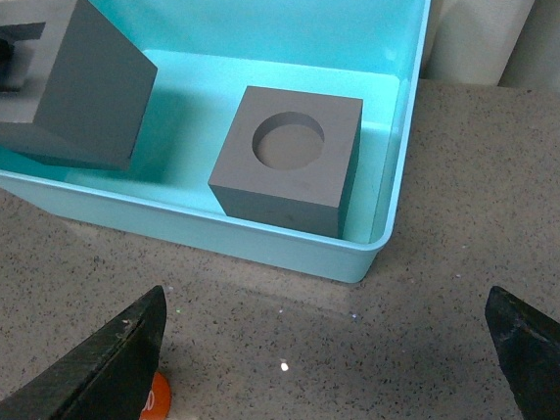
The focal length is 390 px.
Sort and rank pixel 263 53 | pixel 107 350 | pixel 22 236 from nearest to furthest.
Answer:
pixel 107 350, pixel 22 236, pixel 263 53

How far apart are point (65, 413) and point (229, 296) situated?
0.826ft

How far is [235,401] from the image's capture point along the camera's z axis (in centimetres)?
27.5

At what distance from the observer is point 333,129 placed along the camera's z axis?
0.890 ft

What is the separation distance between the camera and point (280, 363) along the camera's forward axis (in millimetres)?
283

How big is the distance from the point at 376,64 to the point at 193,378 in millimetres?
327

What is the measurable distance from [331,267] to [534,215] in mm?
178

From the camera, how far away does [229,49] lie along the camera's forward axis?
0.421 m

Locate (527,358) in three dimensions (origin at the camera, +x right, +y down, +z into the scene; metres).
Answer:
(0.054, 0.033, 0.084)

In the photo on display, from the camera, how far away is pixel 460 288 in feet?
0.951

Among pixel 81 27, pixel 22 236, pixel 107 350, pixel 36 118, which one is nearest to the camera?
pixel 107 350

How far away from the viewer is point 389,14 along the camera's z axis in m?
0.335

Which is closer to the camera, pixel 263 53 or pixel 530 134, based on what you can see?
pixel 530 134

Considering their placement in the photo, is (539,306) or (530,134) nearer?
(539,306)

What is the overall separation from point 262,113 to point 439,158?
16.6 centimetres

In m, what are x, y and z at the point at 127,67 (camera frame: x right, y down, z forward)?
(-0.118, -0.111, 0.303)

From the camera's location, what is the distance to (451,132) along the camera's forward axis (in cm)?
35.4

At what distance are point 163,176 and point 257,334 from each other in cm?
17.4

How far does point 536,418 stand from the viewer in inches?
3.25

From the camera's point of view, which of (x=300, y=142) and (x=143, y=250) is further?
(x=143, y=250)

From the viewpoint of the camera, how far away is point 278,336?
0.958 feet

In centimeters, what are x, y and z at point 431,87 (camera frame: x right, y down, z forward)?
(15.0, -12.1, 38.1)

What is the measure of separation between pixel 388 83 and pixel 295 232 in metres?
0.240
